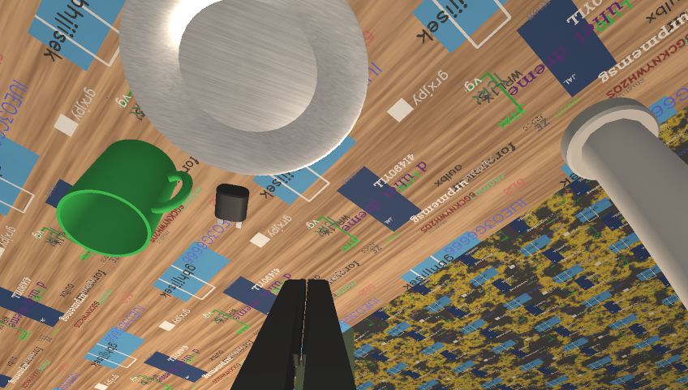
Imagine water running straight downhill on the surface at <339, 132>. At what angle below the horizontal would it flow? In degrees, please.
9 deg.
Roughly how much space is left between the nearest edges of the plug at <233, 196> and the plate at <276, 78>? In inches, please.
1.0 inches.
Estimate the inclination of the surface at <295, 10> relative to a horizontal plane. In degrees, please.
19 deg.
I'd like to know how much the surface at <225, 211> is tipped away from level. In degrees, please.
0 deg.
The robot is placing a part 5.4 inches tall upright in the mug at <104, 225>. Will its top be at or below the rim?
No.
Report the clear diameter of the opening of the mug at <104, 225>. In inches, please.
3.1 inches.
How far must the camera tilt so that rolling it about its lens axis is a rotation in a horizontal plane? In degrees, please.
38 deg.
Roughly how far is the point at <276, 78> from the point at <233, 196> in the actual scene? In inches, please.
5.7 inches.
